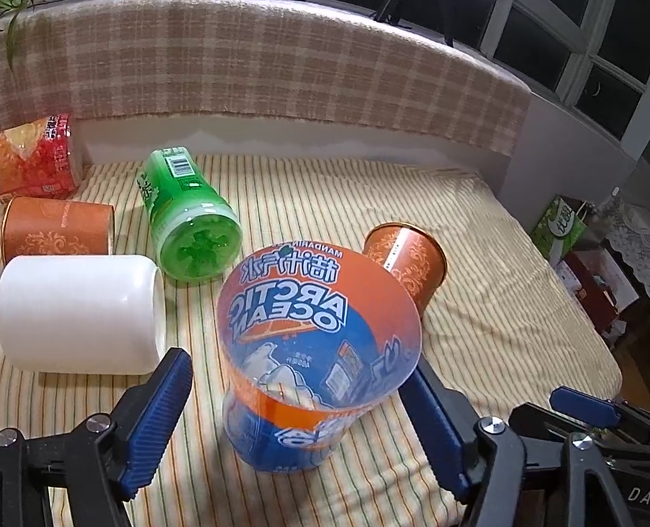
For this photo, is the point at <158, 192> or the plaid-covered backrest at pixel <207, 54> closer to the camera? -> the point at <158, 192>
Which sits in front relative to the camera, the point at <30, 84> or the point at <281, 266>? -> The point at <281, 266> is in front.
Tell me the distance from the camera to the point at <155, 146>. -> 34.2 centimetres from the camera.
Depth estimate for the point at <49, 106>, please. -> Close to 24.7 centimetres.
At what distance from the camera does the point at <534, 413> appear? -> 14.0 centimetres, roughly.
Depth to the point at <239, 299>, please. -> I'd estimate 11.1 centimetres.
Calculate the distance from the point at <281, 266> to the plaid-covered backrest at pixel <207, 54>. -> About 28.8 centimetres apart.
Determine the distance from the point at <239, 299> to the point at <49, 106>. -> They're about 34.6 centimetres apart.
